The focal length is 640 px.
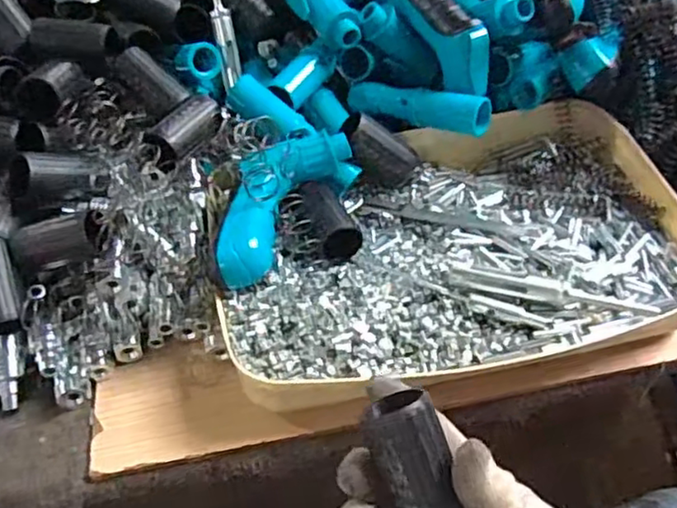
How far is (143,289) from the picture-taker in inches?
17.92

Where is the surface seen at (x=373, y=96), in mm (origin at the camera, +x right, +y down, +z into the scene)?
(29, -130, 533)

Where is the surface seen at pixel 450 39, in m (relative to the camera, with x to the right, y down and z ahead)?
(0.085, -0.163, 0.490)

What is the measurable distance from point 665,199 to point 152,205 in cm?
37.6

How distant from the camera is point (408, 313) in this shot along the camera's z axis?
1.374ft

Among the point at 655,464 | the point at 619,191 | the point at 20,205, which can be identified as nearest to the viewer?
the point at 20,205

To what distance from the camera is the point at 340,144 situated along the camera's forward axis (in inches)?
18.79

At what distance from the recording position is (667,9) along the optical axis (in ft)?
1.642

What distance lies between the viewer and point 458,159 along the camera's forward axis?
549mm

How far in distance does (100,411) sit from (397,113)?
31.7 cm

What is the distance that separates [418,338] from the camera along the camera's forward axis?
1.342ft

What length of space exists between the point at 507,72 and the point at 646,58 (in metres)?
0.106

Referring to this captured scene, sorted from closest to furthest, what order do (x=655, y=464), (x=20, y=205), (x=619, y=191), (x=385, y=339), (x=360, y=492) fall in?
1. (x=360, y=492)
2. (x=385, y=339)
3. (x=20, y=205)
4. (x=619, y=191)
5. (x=655, y=464)

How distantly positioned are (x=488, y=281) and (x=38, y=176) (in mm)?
316

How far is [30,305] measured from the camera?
1.447ft

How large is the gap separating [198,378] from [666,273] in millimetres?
330

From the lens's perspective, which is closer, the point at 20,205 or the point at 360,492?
the point at 360,492

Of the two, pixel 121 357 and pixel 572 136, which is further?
pixel 572 136

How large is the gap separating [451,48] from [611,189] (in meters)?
0.167

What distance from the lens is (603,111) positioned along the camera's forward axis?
522 mm

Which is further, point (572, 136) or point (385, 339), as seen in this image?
point (572, 136)

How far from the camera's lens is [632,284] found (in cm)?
43.7

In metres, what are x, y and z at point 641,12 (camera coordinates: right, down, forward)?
(0.236, -0.188, 0.503)
